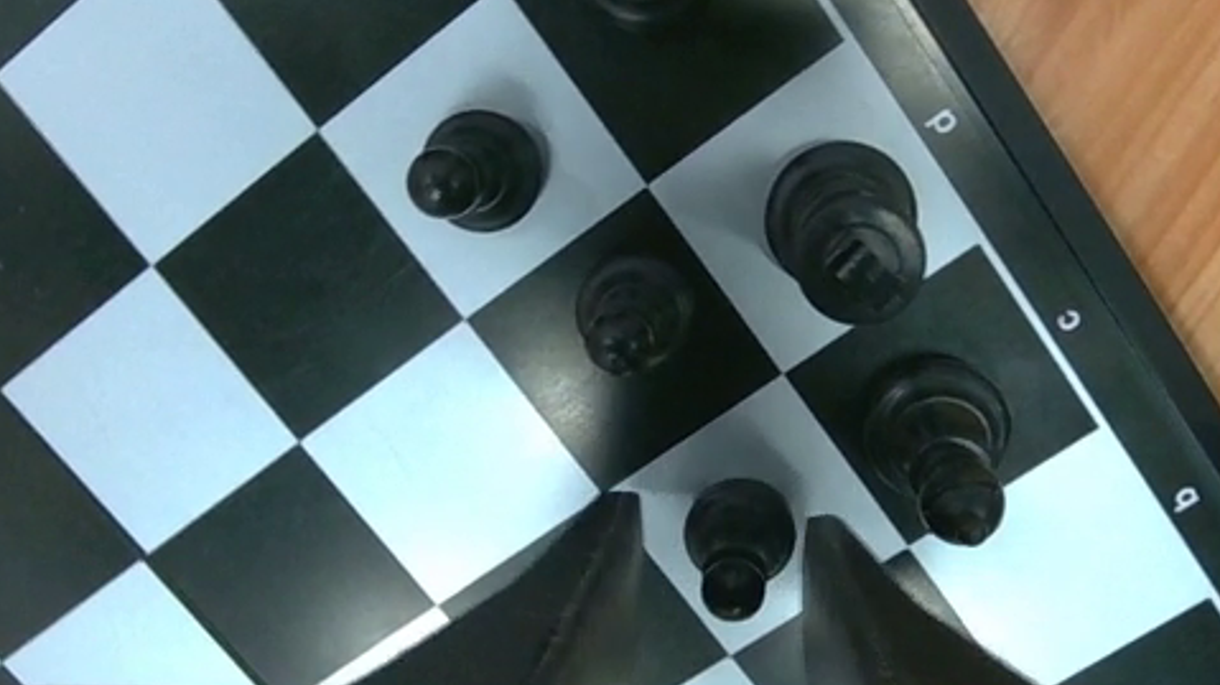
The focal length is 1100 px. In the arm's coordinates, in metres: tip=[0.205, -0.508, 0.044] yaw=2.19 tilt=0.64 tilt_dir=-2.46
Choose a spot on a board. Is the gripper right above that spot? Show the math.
Board: at (105, 416)
Going straight down, the gripper lands at: (718, 514)
Gap right in the image: about -0.090 m
Gap up in the image: about 0.010 m
Image right, in the arm's axes = (cos(yaw), sin(yaw)) = (cos(2.19), sin(2.19)) = (-0.580, 0.814)
Image up, in the arm's axes = (-sin(yaw), cos(yaw)) = (-0.814, -0.580)
Move = gap right * image right + gap up * image up = -0.090 * (-0.580, 0.814) + 0.010 * (-0.814, -0.580) = (0.044, -0.079) m
New position = tip + move = (0.205, -0.508) + (0.044, -0.079) = (0.249, -0.587) m
Length of the move = sqrt(0.044^2 + (-0.079)^2) = 0.090 m
Lined up (within 0.02 m)? 0.090 >= 0.02, so no
